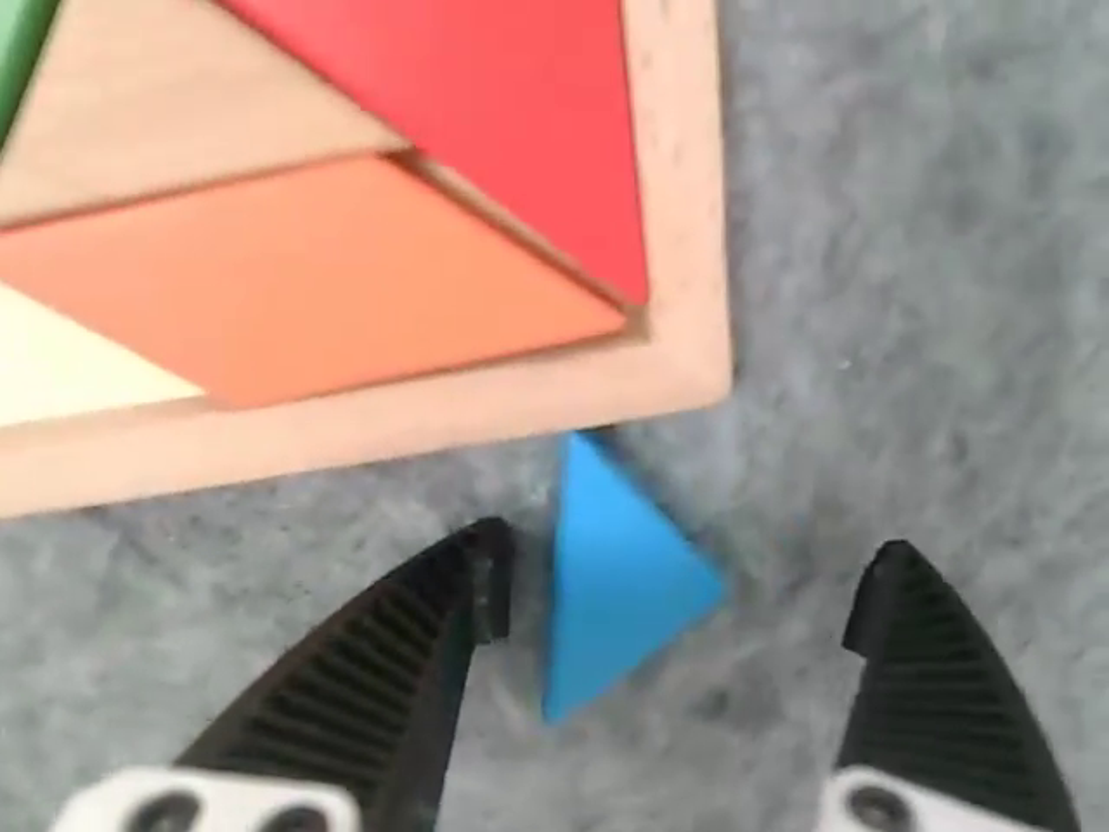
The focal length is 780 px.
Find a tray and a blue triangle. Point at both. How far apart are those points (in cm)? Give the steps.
Tray: pixel (680, 208), depth: about 9.0 cm
Blue triangle: pixel (616, 581), depth: about 10.8 cm
Difference across the image: about 4.7 cm
Depth difference = 10.8 - 9.0 = 1.8 cm
Total distance = sqrt(difference across the image^2 + depth difference^2) = sqrt(4.7^2 + 1.8^2) = 5.0 cm
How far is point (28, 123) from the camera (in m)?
0.08
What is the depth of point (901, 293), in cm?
10.5
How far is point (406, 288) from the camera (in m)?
0.09
